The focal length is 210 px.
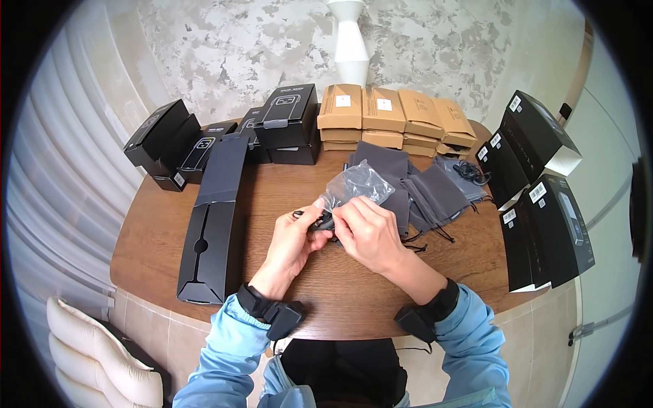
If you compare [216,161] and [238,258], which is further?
[216,161]

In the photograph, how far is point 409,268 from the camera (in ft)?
0.82

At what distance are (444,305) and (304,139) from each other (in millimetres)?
373

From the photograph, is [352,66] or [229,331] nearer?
[229,331]

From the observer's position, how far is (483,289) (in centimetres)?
28.3

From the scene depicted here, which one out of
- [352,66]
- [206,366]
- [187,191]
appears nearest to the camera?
[206,366]

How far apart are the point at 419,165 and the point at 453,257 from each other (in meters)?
0.22

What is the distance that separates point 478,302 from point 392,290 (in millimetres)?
144

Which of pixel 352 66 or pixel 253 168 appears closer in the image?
pixel 253 168

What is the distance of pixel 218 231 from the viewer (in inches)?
12.05

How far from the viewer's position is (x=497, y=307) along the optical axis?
0.26 meters

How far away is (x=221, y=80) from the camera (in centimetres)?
118.5

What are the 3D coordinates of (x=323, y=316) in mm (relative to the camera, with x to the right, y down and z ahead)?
(-7, 165, 294)

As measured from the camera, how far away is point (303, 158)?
43.8 cm

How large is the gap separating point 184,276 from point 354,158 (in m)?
0.39

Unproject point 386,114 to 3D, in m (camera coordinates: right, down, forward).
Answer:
(0.120, -0.196, 0.384)

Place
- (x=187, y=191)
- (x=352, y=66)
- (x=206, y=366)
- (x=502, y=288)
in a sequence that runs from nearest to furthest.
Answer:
(x=206, y=366), (x=502, y=288), (x=187, y=191), (x=352, y=66)

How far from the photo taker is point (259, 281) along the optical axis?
0.822 feet

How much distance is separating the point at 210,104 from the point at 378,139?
161.0cm

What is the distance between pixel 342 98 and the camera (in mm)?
401

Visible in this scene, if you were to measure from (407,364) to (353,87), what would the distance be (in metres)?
1.15

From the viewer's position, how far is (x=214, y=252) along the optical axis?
28.7 centimetres

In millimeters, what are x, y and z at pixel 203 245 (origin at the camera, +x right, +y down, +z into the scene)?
(-200, 57, 289)
